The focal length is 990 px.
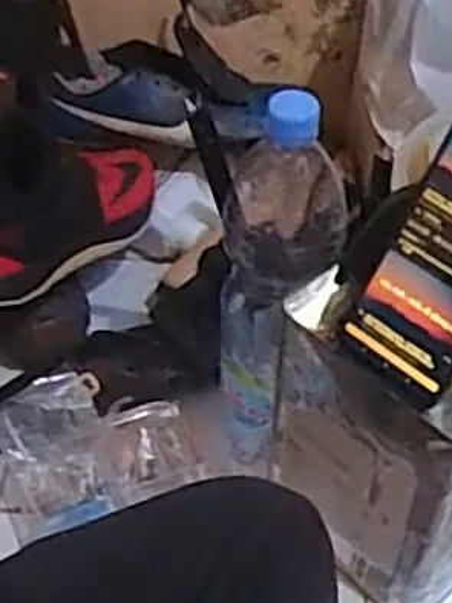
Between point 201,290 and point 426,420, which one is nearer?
point 426,420

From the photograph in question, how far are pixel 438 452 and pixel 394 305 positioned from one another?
0.092 m

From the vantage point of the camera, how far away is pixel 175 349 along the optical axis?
2.815 feet

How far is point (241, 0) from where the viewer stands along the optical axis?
964 mm

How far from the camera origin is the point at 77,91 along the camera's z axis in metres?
0.926

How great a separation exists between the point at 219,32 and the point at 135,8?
0.286 ft

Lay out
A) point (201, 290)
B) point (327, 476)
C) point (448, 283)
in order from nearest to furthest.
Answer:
1. point (448, 283)
2. point (327, 476)
3. point (201, 290)

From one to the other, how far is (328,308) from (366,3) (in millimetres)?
395

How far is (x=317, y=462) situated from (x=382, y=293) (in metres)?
0.162

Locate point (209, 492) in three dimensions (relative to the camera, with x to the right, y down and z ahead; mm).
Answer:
(-10, 117, 600)

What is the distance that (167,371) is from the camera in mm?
844

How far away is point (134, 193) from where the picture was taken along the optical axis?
35.60 inches

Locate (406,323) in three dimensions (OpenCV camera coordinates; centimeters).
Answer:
(10.9, 1.4, 59.2)

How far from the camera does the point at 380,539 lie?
2.260 ft

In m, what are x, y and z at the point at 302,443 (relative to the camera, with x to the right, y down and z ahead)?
(0.055, 0.102, 0.708)

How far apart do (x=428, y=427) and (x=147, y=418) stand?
292 millimetres

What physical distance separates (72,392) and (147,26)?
0.381 m

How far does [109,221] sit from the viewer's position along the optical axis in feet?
2.776

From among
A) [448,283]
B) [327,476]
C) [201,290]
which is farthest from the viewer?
[201,290]

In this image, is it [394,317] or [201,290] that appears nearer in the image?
[394,317]

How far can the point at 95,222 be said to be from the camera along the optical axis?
0.833 m

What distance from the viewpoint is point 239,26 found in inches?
38.69
